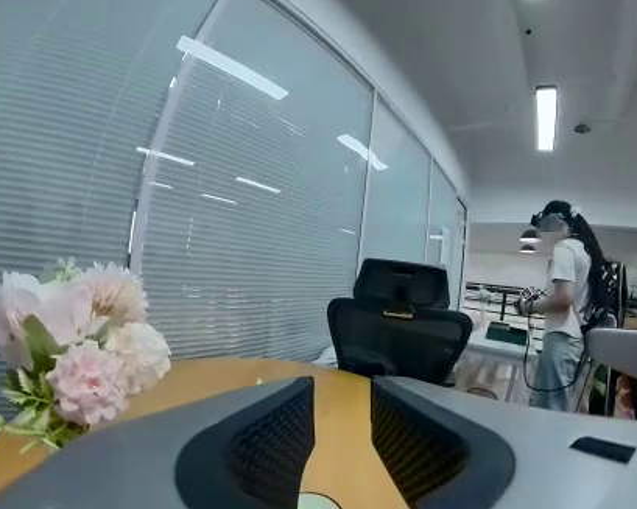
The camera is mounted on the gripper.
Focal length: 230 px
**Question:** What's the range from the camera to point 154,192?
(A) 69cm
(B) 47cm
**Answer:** (A)

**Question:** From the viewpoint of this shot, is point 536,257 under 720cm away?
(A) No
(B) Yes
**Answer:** (B)

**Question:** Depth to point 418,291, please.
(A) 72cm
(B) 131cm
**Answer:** (A)

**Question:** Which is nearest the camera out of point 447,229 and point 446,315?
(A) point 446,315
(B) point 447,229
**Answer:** (A)

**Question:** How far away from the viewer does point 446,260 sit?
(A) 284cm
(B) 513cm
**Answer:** (A)

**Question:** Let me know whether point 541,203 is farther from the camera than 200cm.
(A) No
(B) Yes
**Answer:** (B)

